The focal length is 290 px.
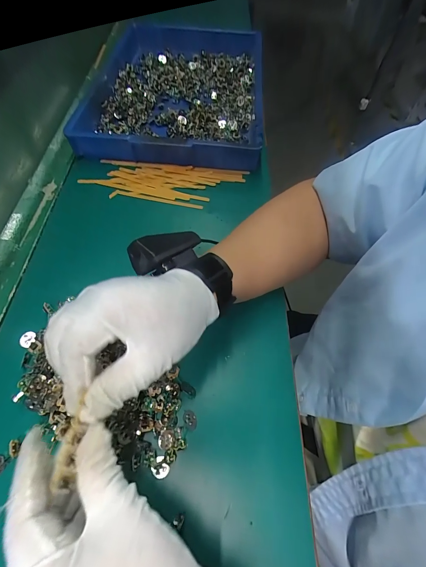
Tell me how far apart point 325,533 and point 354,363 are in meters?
0.163

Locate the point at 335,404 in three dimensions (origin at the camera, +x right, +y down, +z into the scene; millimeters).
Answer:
(116, 115, 272)

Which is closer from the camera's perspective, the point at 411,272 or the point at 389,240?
the point at 411,272

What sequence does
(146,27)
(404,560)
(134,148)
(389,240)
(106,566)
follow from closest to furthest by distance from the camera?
(106,566)
(404,560)
(389,240)
(134,148)
(146,27)

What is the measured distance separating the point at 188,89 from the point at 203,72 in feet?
0.231

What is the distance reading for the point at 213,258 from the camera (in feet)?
0.801

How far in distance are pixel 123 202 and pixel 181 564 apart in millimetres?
383

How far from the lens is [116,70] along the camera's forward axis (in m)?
0.540

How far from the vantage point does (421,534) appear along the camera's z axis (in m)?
0.170

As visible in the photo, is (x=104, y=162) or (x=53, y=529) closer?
(x=53, y=529)

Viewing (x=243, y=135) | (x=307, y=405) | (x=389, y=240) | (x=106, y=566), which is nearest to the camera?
(x=106, y=566)

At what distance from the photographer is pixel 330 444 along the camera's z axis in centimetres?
28.7

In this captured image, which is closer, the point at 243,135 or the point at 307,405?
the point at 307,405

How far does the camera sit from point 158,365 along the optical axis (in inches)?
7.34

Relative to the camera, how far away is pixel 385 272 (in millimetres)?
231

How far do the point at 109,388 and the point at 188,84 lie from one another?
57.3cm

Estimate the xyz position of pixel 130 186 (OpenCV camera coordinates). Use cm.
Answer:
(-11.8, -13.9, 41.1)

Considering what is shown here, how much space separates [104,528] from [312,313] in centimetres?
49.3

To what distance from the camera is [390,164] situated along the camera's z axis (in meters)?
0.242

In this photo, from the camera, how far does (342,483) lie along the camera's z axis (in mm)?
243

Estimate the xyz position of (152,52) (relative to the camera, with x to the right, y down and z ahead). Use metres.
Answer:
(-0.129, -0.494, 0.612)

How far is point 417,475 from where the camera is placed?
181 mm

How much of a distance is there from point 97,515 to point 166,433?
0.105 m
